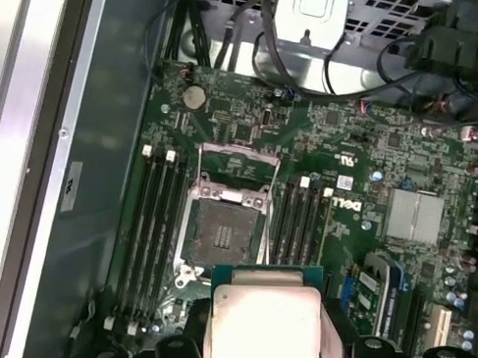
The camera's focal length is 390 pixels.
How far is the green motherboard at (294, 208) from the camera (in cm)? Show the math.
Real size ≈ 30.3 cm
Edges: (126, 197), (468, 220)
Apparent size = √((468 - 126)² + (220 - 197)²) = 343 px
Depth = focal length · real size / apparent size = 390 · 30.3 / 343 = 34.5 cm
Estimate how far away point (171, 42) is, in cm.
36.2
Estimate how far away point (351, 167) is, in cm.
34.5
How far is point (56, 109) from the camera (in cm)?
19.3
